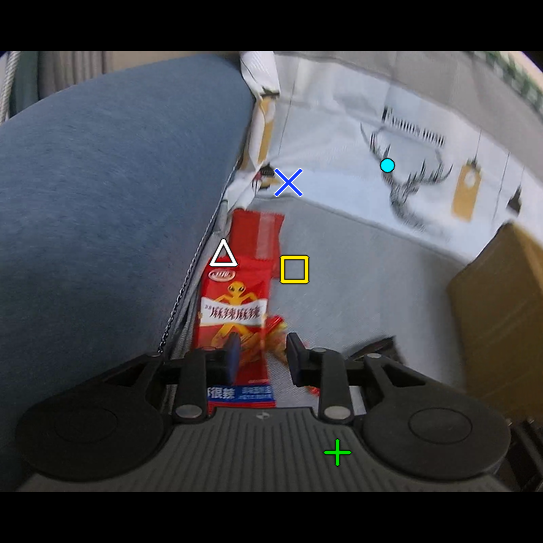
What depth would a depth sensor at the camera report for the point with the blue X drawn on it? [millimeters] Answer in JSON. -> {"value_mm": 349}
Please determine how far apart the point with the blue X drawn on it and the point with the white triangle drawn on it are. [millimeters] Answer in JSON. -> {"value_mm": 173}
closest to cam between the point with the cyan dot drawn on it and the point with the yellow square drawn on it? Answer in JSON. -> {"value": "point with the yellow square drawn on it"}
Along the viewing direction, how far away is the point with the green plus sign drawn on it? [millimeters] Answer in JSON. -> {"value_mm": 46}
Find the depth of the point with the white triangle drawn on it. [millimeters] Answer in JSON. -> {"value_mm": 244}
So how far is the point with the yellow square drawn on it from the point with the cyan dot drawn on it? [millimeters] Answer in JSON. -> {"value_mm": 290}
